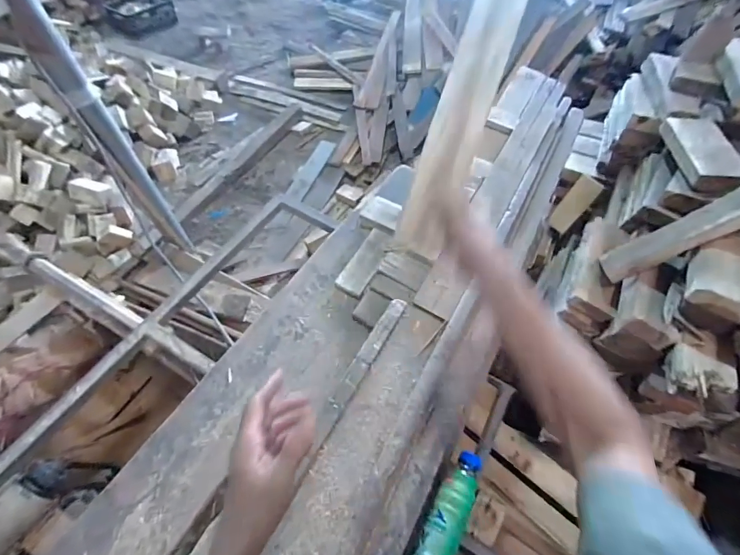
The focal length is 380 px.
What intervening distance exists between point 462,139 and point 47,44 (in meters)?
1.18

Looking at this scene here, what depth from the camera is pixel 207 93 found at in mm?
2505

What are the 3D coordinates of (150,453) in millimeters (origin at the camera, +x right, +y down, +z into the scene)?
(-400, 321, 694)

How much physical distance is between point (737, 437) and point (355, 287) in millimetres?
903

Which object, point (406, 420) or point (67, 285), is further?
point (67, 285)

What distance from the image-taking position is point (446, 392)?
73.4 cm

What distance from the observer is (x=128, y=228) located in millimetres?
1765

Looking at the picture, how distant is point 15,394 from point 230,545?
1.59m

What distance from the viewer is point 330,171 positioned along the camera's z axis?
2203 mm

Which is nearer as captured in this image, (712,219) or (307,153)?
(712,219)

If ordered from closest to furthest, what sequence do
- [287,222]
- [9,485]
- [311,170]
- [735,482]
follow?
[9,485] < [735,482] < [287,222] < [311,170]

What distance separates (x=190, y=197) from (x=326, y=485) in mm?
1846

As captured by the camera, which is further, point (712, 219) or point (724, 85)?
point (724, 85)

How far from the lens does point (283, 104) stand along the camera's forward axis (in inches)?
97.71

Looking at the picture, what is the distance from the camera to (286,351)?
825 millimetres

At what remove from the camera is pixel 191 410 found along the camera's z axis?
2.428 ft

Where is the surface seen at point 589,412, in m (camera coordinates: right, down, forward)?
(0.229, 0.141, 0.396)

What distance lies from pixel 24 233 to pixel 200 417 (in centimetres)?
165.6

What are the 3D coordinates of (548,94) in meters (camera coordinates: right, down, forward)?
(0.632, -0.650, 1.349)

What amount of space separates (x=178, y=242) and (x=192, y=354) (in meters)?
1.00

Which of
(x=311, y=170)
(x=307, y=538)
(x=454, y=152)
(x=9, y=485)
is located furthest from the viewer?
(x=311, y=170)

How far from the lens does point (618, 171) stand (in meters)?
1.06

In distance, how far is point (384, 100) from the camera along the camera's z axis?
245.1 cm
